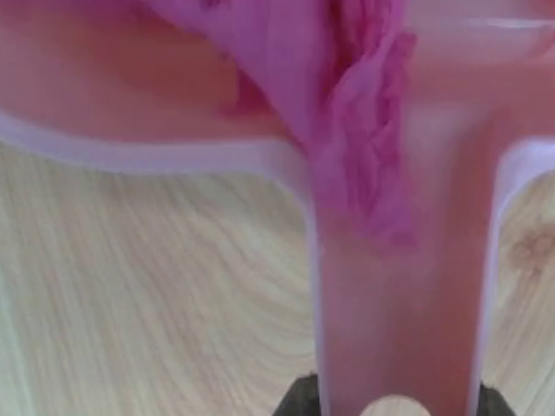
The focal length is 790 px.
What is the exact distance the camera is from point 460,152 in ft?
0.35

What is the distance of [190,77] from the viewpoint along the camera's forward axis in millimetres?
120

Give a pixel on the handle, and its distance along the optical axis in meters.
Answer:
[397, 334], 0.114 meters

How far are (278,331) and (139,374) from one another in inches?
1.62

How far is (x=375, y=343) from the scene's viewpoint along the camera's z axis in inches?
4.54

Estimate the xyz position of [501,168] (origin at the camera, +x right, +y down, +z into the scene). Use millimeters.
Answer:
(30, -5, 105)

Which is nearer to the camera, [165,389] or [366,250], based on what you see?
[366,250]

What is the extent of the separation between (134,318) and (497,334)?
0.09 m

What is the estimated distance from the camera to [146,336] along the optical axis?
0.662 feet

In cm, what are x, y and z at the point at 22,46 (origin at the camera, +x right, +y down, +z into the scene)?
(-3.4, -2.1, 11.7)

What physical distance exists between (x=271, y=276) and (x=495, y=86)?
86 millimetres

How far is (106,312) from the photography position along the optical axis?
19.6 cm

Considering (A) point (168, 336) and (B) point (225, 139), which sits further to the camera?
(A) point (168, 336)

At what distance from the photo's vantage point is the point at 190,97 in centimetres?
11.8

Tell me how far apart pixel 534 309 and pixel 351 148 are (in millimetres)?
105

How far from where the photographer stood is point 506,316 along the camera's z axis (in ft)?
0.63

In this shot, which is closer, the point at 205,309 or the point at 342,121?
the point at 342,121

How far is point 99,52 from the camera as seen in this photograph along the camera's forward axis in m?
0.12
